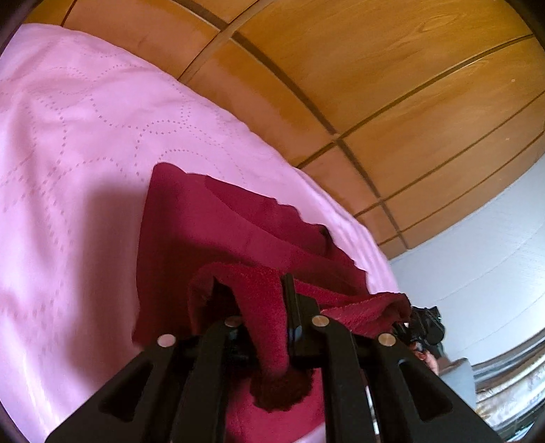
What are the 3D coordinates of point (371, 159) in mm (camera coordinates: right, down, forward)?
(298, -187, 582)

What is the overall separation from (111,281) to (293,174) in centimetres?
40.6

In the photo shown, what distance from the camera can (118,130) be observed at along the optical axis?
17.0 cm

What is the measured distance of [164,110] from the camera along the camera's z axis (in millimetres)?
237

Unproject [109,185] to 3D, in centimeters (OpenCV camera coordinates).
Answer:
(-13.6, -3.0, 14.0)

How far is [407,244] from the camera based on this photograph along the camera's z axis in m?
1.142

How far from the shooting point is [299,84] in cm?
38.5

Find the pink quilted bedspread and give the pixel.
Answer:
(70, 139)

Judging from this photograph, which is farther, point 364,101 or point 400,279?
point 400,279

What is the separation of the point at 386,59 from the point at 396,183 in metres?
0.457

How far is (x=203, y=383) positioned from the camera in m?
0.048

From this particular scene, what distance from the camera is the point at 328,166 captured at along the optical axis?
23.18 inches

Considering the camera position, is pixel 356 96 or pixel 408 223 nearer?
pixel 356 96

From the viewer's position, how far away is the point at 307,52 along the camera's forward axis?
1.065 feet

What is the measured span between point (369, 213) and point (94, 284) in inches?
34.61

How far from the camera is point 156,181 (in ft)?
0.573

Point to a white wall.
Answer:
[492,266]

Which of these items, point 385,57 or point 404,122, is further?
point 404,122

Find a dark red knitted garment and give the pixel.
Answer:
(211, 238)

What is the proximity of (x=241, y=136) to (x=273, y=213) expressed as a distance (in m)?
0.169
